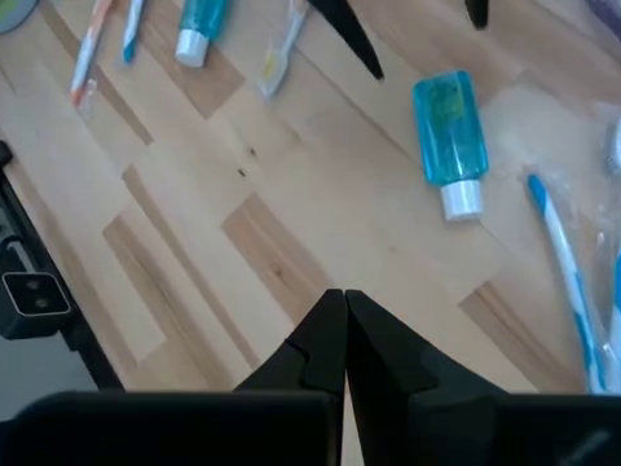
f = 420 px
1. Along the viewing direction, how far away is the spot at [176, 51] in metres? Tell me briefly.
Depth: 0.354 m.
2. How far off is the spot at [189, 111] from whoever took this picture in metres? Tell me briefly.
The camera is 0.341 m from the spot at [189, 111].
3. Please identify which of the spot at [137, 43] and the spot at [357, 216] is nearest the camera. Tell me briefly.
It's the spot at [357, 216].
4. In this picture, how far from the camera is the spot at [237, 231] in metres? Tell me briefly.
Depth: 0.311 m.
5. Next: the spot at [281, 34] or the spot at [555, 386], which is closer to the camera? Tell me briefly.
The spot at [555, 386] is nearer the lens.
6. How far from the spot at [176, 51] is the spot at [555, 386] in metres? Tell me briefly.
I get 0.367 m.
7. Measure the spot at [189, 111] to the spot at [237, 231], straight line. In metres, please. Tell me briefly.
0.111 m
